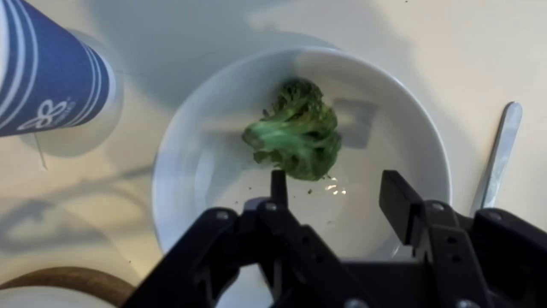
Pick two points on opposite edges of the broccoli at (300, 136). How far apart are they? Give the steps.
Physical span ≈ 5.3 cm
Edges: (272, 112), (333, 164)
Span in the image = sqrt((333 - 272)^2 + (164 - 112)^2) = 80 px
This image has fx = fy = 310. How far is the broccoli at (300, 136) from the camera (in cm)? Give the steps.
Distance = focal length * physical span / span in the image = 310 * 5.3 / 80 = 20.5 cm
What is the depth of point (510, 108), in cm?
23.8
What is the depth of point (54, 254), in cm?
23.9
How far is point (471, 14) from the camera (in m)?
0.23
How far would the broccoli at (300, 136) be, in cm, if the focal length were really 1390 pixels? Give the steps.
Distance = focal length * physical span / span in the image = 1390 * 5.3 / 80 = 92.1 cm
